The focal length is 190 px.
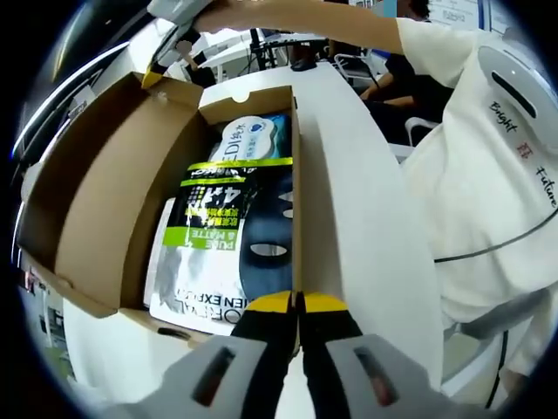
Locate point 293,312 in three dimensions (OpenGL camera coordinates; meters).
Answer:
(0.000, -0.054, -0.090)

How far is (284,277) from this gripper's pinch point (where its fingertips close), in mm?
6

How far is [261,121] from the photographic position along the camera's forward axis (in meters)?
0.21

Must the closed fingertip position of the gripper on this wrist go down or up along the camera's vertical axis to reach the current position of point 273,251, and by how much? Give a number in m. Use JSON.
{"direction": "up", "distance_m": 0.021}

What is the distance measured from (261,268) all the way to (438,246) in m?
0.21

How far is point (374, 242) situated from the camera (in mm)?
183

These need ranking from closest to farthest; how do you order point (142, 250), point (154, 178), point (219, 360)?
point (219, 360) → point (142, 250) → point (154, 178)

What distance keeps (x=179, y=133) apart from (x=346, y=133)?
0.26 metres

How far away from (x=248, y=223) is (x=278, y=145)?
10.2cm

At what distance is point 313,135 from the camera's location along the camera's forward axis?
0.28 m

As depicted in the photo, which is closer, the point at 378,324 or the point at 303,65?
the point at 378,324

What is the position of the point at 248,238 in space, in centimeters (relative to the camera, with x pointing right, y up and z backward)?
(-3.4, -2.0, -13.8)

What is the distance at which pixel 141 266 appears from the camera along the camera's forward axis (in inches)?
5.02

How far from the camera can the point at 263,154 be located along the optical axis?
181 mm

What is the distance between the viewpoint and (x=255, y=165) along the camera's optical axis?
0.576 ft

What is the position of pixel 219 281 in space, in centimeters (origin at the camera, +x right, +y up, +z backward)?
(-5.4, -5.1, -12.2)

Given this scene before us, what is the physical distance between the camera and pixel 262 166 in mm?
175

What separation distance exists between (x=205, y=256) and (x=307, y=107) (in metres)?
0.34

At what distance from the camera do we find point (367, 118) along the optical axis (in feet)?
0.97

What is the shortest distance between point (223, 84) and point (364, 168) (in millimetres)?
669

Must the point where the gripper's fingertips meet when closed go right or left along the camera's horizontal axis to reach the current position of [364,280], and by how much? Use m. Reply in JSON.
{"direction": "right", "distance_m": 0.075}

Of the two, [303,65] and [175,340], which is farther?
[303,65]

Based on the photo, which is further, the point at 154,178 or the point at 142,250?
the point at 154,178

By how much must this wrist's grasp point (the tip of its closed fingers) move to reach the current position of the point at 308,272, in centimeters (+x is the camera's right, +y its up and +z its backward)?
(1.9, -1.1, -5.6)

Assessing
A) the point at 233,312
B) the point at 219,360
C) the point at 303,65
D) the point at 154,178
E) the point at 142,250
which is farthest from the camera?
the point at 303,65

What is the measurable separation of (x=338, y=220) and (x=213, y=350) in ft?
0.59

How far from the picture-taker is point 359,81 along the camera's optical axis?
143.5 centimetres
